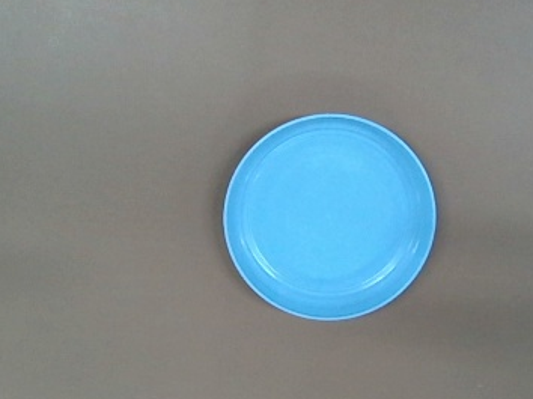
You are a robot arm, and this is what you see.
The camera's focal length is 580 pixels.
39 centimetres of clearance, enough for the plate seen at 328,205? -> Yes
